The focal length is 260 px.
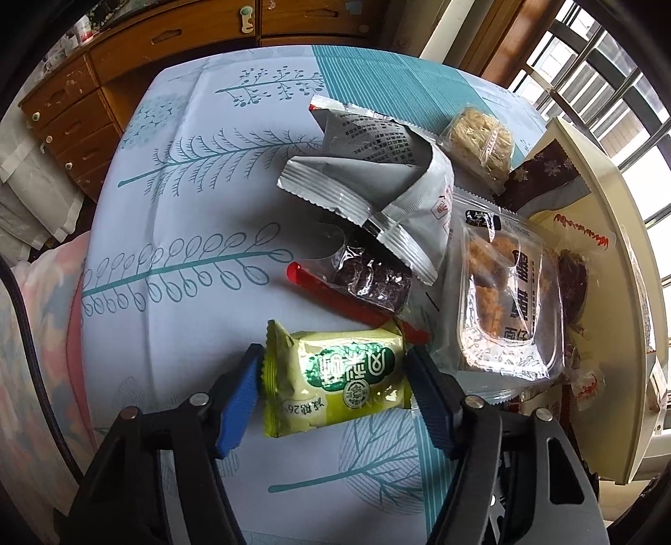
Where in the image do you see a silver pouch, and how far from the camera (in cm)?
(398, 175), 9.9 cm

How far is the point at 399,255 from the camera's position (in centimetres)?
12.0

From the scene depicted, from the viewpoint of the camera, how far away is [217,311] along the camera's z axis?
0.416 ft

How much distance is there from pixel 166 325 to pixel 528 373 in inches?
7.93

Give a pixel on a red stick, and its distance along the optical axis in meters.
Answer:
(357, 301), 0.123 meters

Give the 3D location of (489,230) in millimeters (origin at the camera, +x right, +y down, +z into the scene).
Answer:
(87, -30, 124)

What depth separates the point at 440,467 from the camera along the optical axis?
0.118 meters

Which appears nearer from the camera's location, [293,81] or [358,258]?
[358,258]

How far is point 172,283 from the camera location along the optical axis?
0.416 ft

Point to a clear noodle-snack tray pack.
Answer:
(508, 293)

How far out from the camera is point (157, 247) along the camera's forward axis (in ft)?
0.429

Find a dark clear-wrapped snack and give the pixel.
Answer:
(368, 281)

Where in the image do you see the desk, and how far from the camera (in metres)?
(189, 201), 0.142 metres

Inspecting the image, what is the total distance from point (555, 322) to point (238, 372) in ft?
0.580

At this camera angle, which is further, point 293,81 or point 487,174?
point 293,81

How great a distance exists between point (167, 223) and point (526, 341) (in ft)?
0.736

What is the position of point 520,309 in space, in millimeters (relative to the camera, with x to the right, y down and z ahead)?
(102, 14, 114)

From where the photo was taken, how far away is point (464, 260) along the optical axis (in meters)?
0.120

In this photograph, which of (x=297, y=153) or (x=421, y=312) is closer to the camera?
(x=421, y=312)

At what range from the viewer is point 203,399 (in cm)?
7.2

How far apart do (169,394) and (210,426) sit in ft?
0.224

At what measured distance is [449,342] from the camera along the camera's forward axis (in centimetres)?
11.2

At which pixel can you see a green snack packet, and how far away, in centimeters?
(335, 377), 10.1 centimeters
